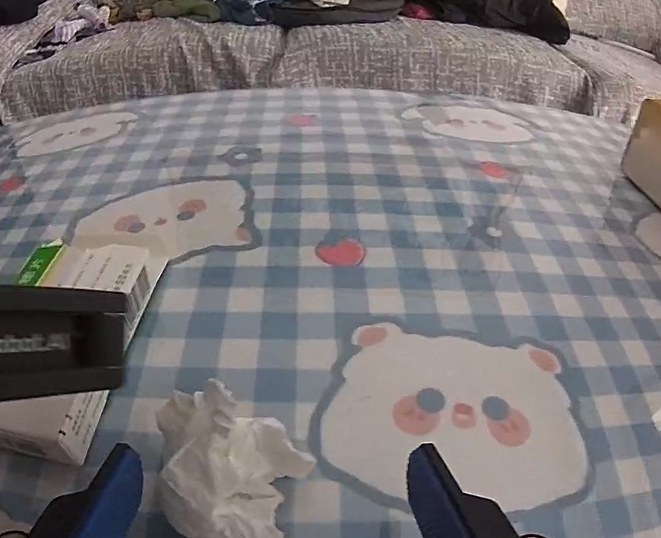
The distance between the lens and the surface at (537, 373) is 175 mm.
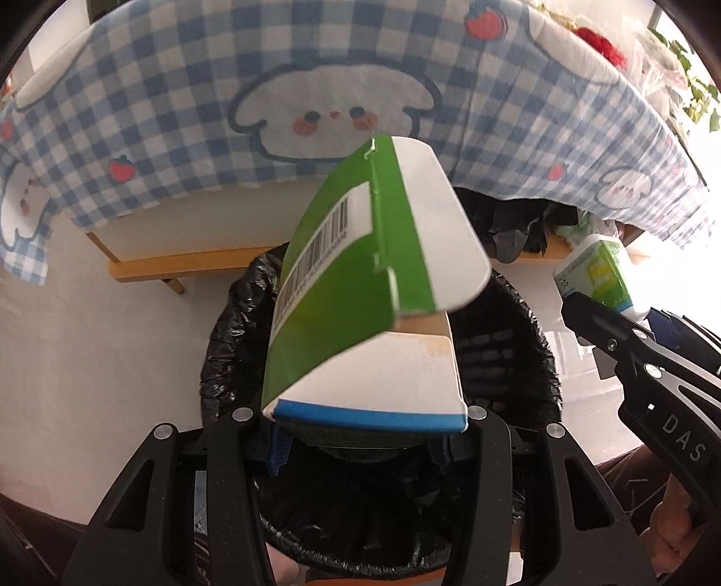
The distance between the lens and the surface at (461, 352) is 304 mm.
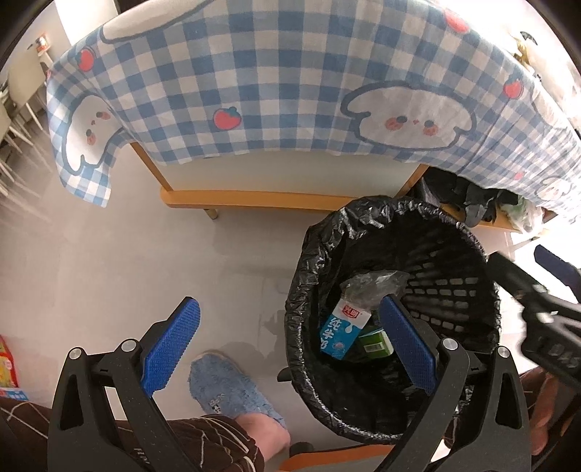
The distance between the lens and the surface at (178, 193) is 345 mm.
